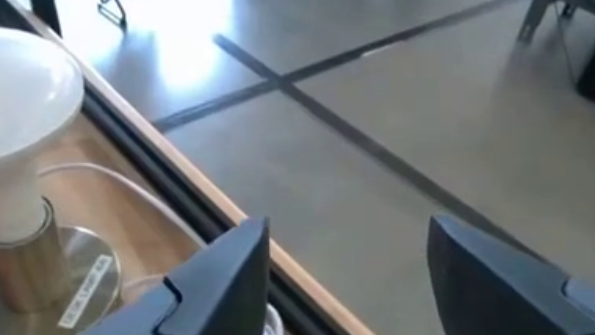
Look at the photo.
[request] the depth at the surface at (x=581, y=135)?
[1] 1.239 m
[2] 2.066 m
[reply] [2]
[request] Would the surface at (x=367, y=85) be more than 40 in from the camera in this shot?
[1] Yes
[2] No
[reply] [1]
